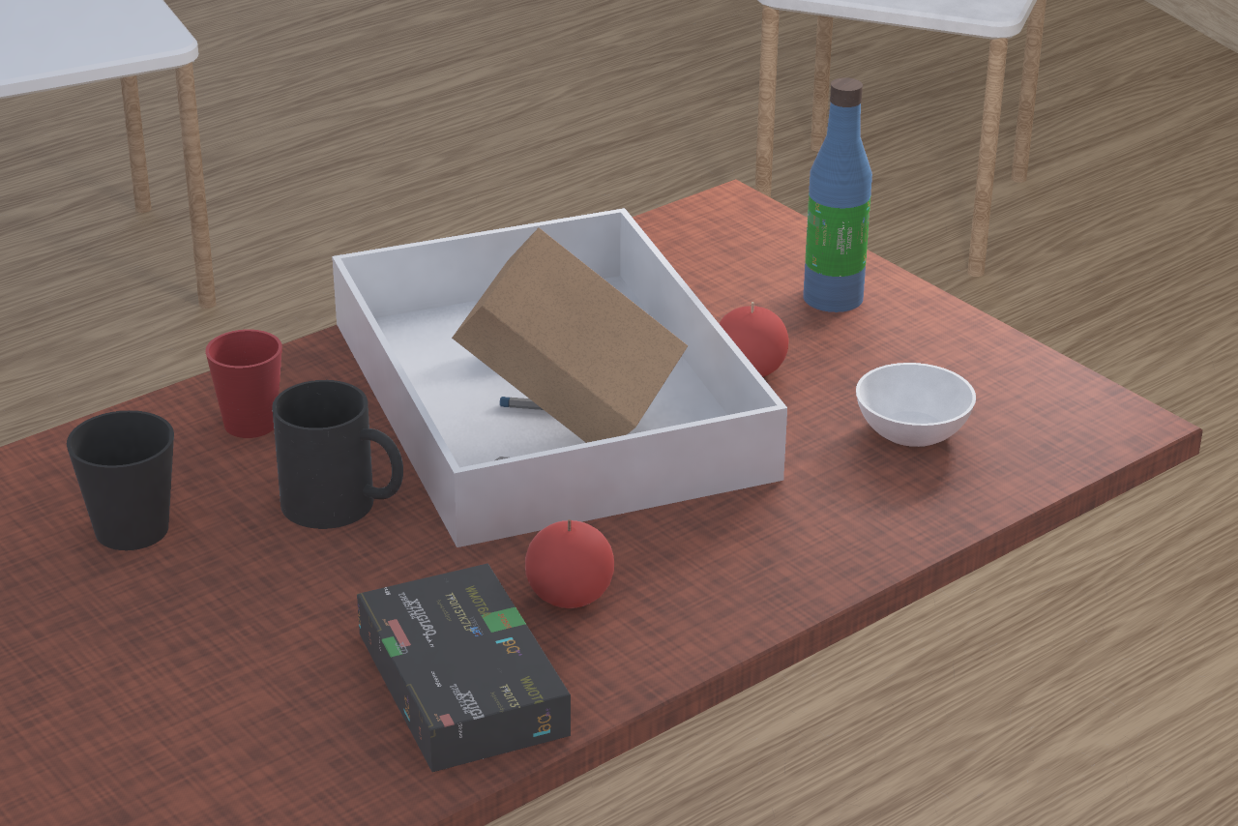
Checking: how far is the surface at (x=96, y=199) from my camera right now, in meters?
Answer: about 4.16 m
Checking: how far is the box at pixel (x=570, y=340) from my camera right now, in meters?
Answer: about 2.02 m
Checking: how far is the bottle at pixel (x=839, y=207) from my camera right now, in meters?
Answer: about 2.24 m
Checking: how far is the mug at pixel (x=328, y=455) from my camera right now, in meters?
Answer: about 1.94 m
Checking: how far is the surface at (x=366, y=366) from my camera right now, in meters?
Answer: about 2.18 m
